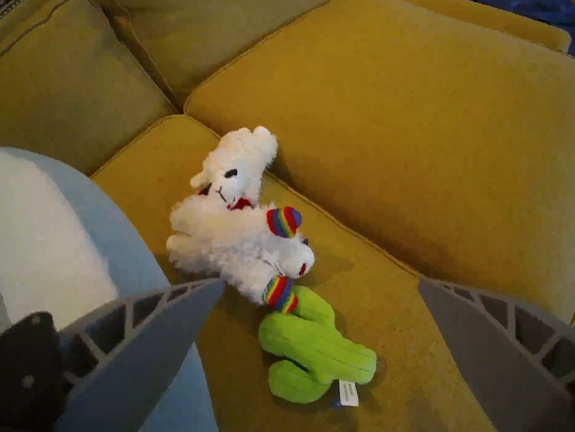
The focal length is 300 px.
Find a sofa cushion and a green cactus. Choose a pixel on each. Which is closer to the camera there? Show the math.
Sofa cushion: pixel (190, 14), depth ~ 52.8 cm
Green cactus: pixel (305, 337), depth ~ 24.9 cm
Comparison: 24.9 < 52.8
Closer: green cactus
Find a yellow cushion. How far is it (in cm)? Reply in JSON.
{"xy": [461, 142], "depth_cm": 39.4}
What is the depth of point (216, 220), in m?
0.287
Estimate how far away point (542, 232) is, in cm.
32.4
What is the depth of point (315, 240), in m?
0.350
